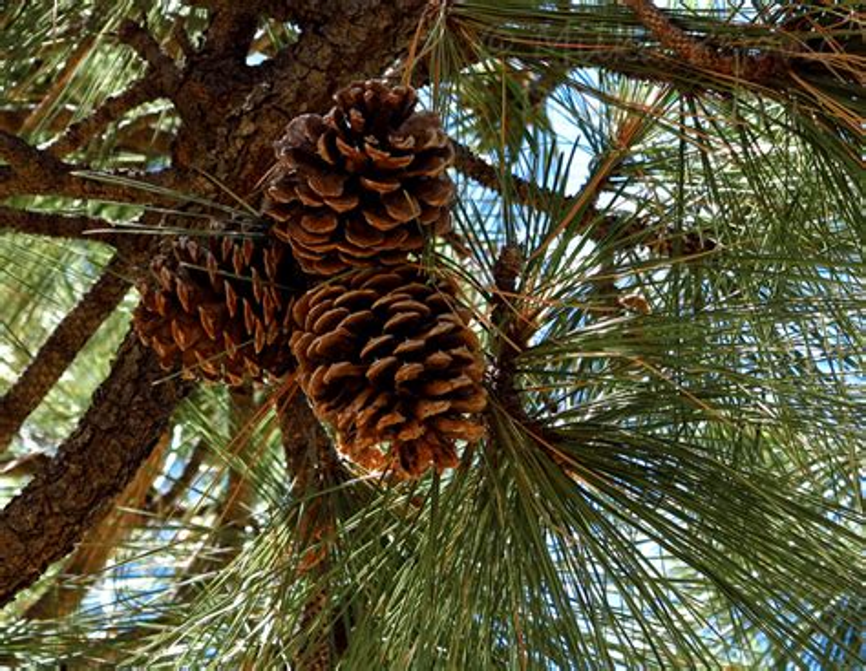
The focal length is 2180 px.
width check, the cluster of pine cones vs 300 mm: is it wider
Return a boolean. false
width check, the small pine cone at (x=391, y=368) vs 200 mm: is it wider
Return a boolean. false
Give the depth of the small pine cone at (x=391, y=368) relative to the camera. about 974 mm
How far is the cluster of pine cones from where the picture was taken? about 1000 mm
